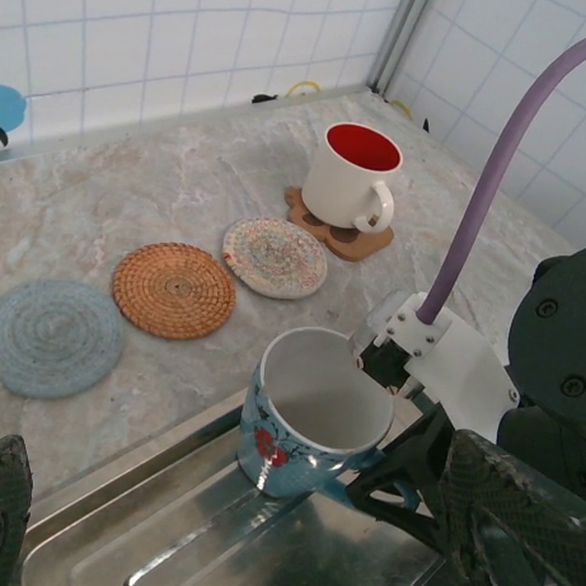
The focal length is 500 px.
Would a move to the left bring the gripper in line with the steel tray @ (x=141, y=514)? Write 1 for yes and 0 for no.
1
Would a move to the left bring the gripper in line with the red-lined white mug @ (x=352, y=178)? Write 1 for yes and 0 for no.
0
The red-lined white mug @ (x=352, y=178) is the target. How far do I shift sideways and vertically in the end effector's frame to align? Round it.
right by 0.12 m / down by 0.05 m
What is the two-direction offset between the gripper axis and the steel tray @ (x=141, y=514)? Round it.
left by 0.06 m / down by 0.20 m
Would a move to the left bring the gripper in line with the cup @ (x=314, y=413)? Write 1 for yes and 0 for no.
0
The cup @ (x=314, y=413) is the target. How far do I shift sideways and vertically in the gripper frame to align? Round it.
right by 0.06 m / down by 0.17 m
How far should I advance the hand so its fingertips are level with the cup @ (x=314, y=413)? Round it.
0.20 m
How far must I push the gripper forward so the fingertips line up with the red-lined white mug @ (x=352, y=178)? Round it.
0.41 m
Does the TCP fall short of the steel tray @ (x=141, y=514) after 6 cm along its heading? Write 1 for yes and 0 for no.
1
